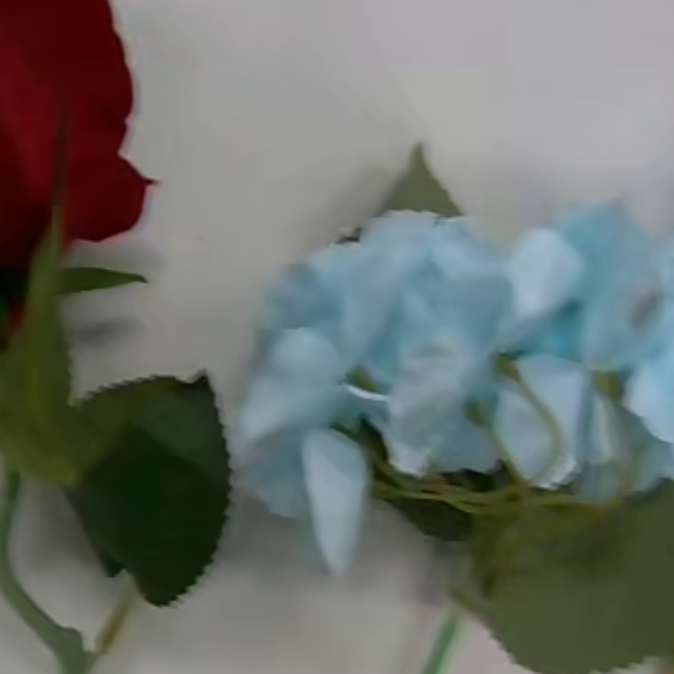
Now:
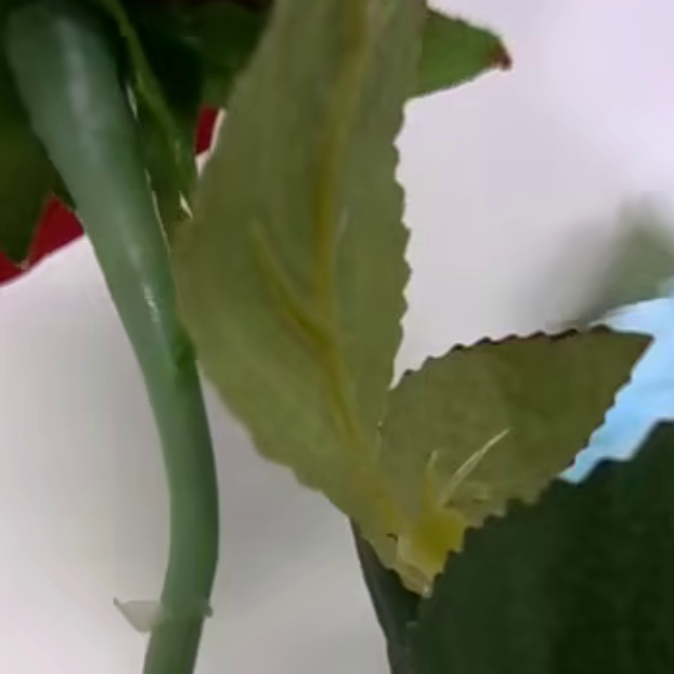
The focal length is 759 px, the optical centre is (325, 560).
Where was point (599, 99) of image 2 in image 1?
[423, 64]
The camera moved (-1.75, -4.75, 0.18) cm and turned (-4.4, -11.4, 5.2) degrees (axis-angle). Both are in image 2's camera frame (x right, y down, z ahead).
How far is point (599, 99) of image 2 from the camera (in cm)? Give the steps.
In image 1: (423, 64)
Lens distortion: too large to triangulate
Estimated depth ≈ 21.2 cm
